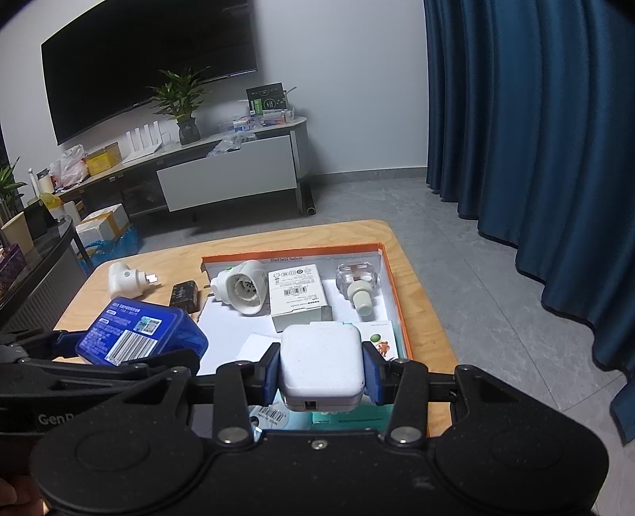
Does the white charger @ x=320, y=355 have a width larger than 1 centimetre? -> Yep.
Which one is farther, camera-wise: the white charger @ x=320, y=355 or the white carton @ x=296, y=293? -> The white carton.
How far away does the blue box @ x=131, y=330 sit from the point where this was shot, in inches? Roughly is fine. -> Around 6 inches.
